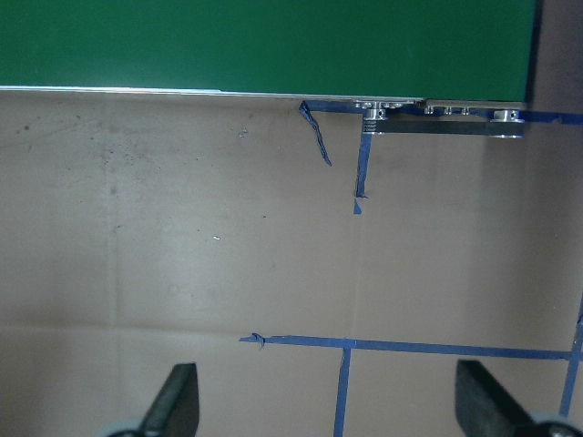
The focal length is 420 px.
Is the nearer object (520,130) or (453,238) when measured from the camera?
(520,130)

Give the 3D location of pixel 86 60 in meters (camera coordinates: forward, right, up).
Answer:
(0.332, -0.162, 0.124)

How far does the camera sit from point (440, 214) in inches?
16.47

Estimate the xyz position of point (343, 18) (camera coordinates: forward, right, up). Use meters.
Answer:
(0.323, 0.038, 0.153)

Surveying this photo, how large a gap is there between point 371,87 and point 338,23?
0.055 m

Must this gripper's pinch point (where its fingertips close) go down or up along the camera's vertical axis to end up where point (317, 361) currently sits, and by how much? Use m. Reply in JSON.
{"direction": "down", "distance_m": 0.095}

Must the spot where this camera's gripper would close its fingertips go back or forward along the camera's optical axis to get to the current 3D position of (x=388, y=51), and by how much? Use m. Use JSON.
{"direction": "forward", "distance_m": 0.166}

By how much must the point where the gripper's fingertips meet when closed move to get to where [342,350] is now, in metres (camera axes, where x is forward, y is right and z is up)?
(0.286, 0.040, -0.081)

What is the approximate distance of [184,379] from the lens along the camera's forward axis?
5.20 inches

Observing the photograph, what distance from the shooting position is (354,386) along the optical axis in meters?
0.454

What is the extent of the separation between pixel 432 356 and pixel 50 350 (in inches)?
16.07

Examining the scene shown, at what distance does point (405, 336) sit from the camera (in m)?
0.442

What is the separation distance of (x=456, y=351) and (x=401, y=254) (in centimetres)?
12.3

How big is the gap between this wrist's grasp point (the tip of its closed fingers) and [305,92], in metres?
0.231

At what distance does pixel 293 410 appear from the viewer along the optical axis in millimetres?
461

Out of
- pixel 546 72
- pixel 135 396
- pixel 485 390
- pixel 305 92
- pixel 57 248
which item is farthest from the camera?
pixel 135 396

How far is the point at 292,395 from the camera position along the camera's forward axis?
0.458 meters

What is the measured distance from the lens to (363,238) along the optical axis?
1.392ft

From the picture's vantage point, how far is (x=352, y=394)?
45.6 cm

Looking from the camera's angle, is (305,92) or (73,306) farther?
(73,306)

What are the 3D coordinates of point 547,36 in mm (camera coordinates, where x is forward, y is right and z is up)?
(385, 232, 166)

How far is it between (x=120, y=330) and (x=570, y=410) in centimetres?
49.0

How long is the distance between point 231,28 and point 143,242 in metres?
0.226

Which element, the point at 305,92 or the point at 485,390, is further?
the point at 305,92

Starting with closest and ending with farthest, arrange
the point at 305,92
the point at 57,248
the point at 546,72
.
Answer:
the point at 305,92, the point at 546,72, the point at 57,248

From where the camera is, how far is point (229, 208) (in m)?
0.422

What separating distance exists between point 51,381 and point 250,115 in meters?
0.361
